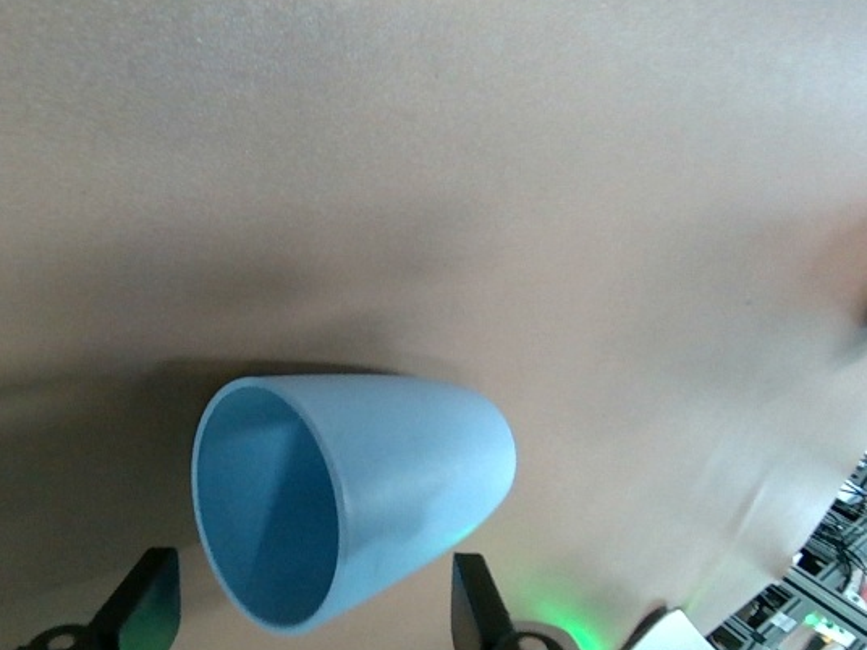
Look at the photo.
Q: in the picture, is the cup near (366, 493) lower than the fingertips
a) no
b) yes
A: a) no
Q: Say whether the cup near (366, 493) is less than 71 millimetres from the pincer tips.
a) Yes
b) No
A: a) Yes
